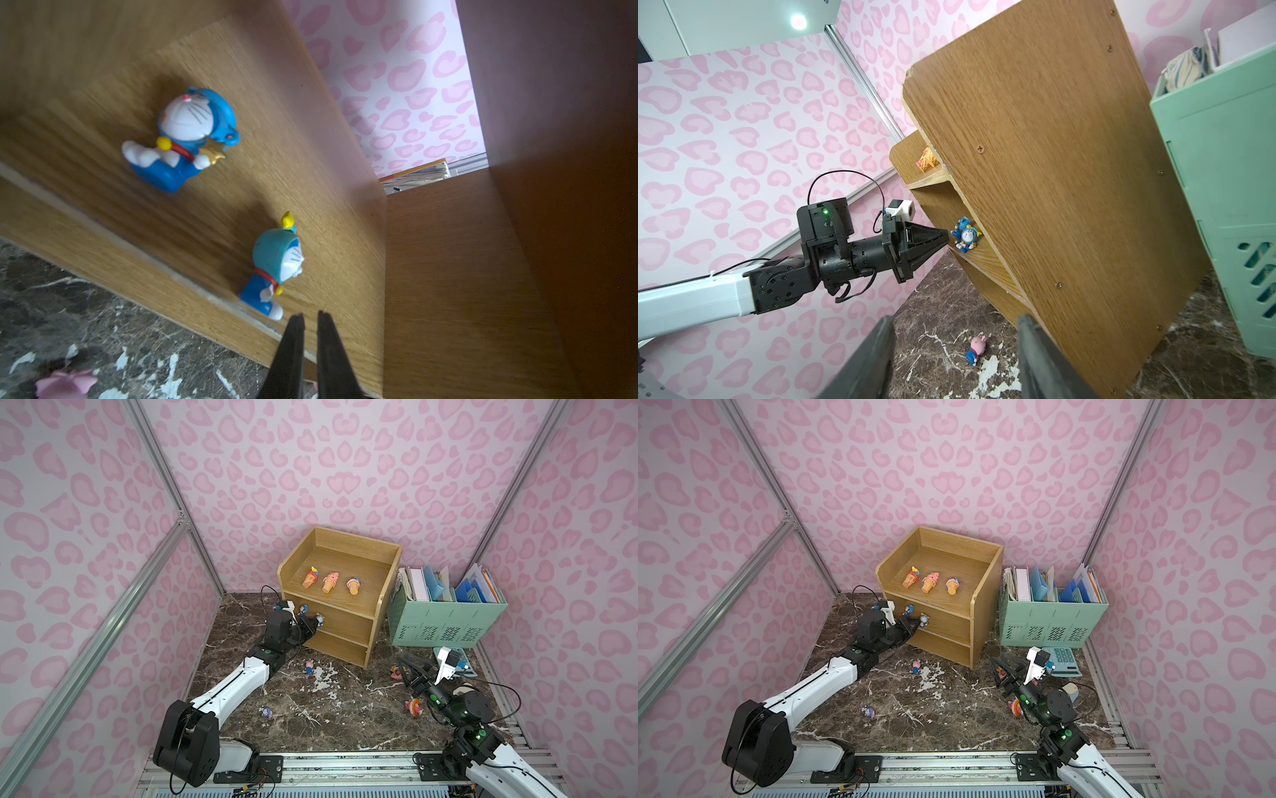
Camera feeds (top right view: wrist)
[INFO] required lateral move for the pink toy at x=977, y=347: right
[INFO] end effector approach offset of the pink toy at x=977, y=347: 0.199 m
